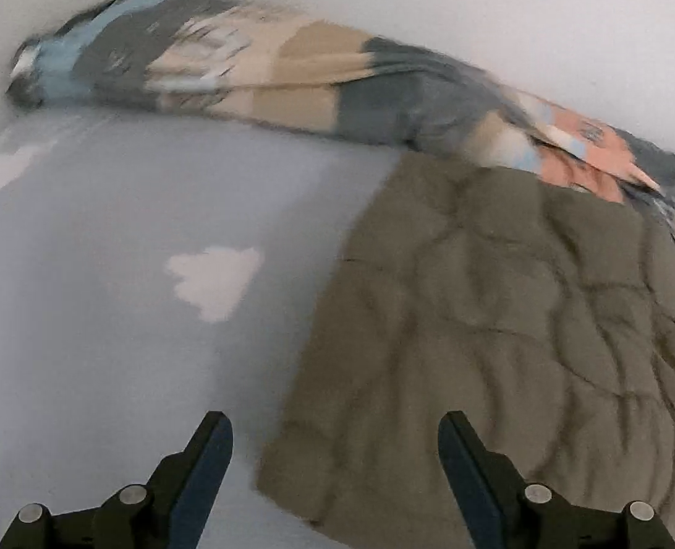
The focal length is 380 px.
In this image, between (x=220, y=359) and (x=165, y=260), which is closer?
(x=220, y=359)

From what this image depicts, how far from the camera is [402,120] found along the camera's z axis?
492 mm

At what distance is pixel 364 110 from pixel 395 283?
0.359 meters

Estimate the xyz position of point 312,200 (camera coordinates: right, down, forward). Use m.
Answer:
(-0.026, -0.077, 0.389)

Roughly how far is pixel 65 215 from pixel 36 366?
17.2cm

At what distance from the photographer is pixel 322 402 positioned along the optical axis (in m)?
0.159

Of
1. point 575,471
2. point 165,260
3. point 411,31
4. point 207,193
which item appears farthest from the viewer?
point 411,31

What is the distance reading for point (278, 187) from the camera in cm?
39.3

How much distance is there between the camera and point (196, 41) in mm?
477

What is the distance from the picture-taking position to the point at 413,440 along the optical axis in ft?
0.496

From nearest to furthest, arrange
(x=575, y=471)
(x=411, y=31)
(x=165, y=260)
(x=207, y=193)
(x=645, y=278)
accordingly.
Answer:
(x=575, y=471), (x=645, y=278), (x=165, y=260), (x=207, y=193), (x=411, y=31)

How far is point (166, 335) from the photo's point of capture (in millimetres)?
243

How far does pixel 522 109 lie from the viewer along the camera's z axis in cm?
46.1

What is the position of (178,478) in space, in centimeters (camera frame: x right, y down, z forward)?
(-3.7, 4.5, 7.2)

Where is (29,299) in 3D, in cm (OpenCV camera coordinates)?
(-24.6, 1.2, 23.1)

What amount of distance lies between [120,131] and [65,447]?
1.369 ft

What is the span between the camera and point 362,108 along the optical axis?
47.6cm

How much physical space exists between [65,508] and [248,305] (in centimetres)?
19.2

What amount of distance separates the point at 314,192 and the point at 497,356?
0.922 ft

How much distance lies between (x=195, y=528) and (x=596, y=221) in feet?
1.023

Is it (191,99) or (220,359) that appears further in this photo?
(191,99)

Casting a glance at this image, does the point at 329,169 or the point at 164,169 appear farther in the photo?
the point at 329,169

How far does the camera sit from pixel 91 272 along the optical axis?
10.41 inches
